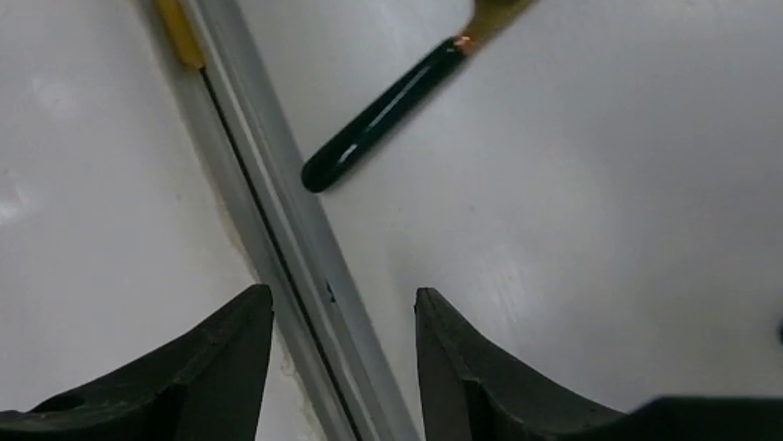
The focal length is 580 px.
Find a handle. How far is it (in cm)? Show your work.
Pixel: (359, 136)
Opposite edges: (305, 186), (458, 45)
Size in the image = √((458 − 305)² + (186 − 45)²) = 208 px
Real size ≈ 7.9 cm
Depth = focal length × real size / size in the image = 580 × 7.9 / 208 = 22.0 cm
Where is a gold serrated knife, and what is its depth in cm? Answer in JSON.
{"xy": [437, 70], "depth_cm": 19.8}
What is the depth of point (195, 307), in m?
0.29
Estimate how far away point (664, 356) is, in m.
0.19
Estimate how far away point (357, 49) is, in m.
0.22
